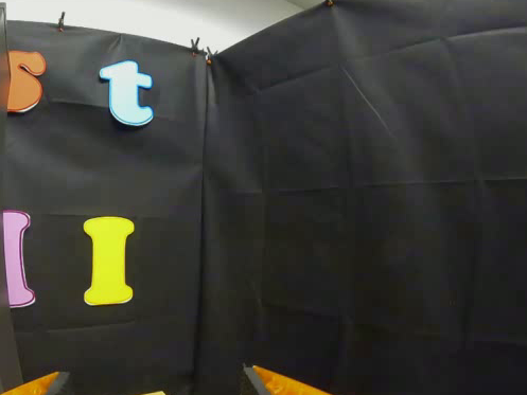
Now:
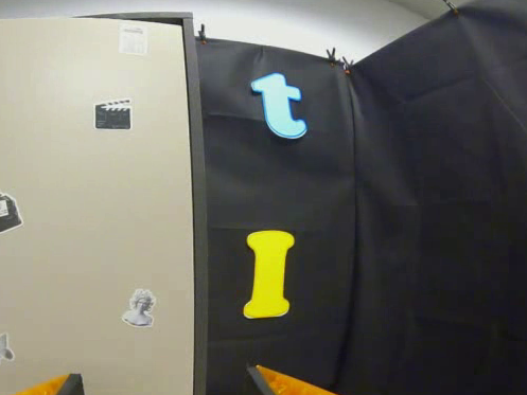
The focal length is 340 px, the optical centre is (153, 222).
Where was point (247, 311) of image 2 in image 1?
[88, 298]
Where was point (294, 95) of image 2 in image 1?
[144, 83]
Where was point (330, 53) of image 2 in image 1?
[193, 42]
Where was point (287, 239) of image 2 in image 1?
[127, 226]
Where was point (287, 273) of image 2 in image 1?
[128, 260]
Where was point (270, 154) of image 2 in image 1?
[112, 140]
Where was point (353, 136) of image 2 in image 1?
[205, 123]
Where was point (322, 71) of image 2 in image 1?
[182, 60]
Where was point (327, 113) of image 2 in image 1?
[180, 101]
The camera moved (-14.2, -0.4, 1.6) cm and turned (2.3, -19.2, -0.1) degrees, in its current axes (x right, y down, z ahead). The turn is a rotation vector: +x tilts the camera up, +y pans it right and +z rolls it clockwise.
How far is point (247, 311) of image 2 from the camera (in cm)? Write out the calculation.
In image 1: (88, 298)
Lens distortion: too large to triangulate
Estimated depth ≈ 95.4 cm
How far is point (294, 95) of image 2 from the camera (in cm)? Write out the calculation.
In image 1: (144, 83)
Lens distortion: too large to triangulate
Estimated depth ≈ 95.0 cm
